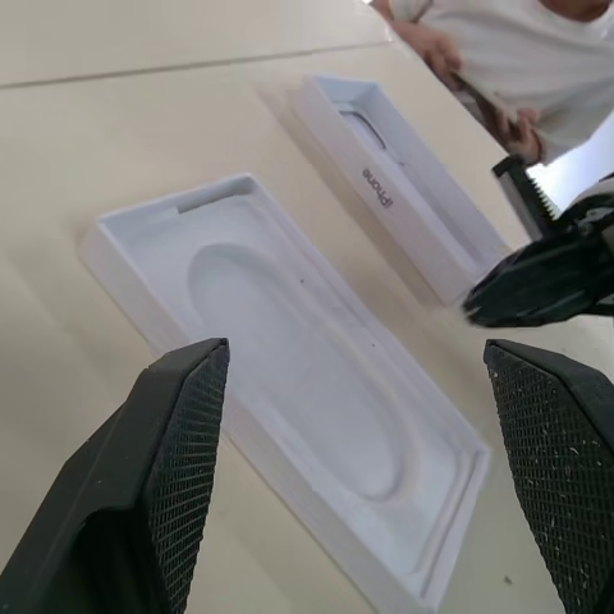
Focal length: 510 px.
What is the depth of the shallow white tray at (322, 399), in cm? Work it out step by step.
Physical size ≈ 18.9 cm
Opposite edges: (151, 202), (456, 554)
Apparent size = √((456 - 151)² + (554 - 202)²) = 466 px
Distance from the camera = focal length · physical size / apparent size = 510 · 18.9 / 466 = 20.7 cm
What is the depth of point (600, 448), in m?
0.06
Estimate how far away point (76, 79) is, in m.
0.24
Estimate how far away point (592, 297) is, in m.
0.20
